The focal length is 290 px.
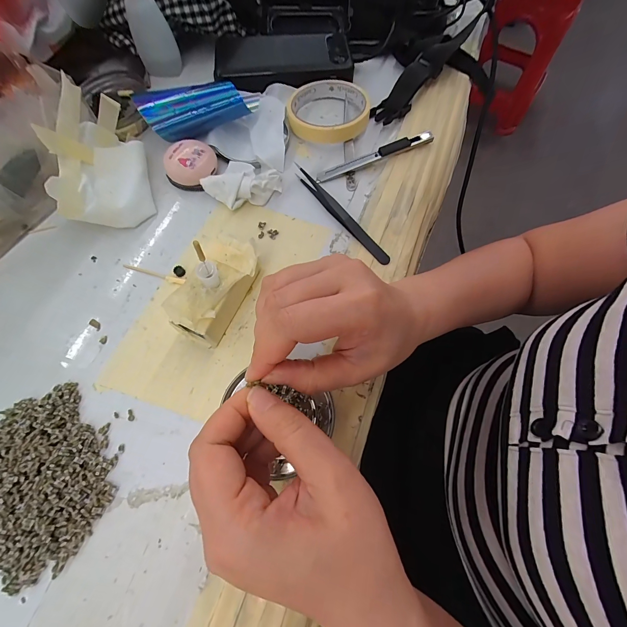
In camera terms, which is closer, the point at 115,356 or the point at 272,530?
the point at 272,530

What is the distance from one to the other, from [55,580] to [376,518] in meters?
0.20

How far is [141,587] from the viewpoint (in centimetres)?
17.9

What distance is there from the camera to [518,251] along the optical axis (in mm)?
297

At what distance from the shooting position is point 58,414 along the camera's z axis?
20.8 cm

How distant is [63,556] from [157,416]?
0.09 meters

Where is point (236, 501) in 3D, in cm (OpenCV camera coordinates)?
(-3.1, 7.6, 12.0)

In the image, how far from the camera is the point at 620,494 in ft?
0.48

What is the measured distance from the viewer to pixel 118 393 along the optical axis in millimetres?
220

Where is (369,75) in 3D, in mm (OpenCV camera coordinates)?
(70, -297, 368)

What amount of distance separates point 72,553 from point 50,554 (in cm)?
1.2

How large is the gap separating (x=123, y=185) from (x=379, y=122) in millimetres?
271

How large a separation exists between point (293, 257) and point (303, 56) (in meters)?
0.25

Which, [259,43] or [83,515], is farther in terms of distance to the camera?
[259,43]

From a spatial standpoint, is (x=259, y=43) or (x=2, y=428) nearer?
(x=2, y=428)

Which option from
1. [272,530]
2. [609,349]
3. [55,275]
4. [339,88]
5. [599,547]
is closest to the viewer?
[272,530]

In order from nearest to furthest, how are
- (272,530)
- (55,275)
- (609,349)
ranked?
(272,530) → (609,349) → (55,275)

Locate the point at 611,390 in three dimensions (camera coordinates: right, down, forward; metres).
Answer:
(0.172, 0.045, 0.170)

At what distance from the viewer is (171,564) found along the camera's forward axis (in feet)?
0.60

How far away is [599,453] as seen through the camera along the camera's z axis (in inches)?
6.40

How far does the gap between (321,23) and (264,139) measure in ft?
0.68

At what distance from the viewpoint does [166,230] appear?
10.76 inches

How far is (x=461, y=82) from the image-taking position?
0.36 m
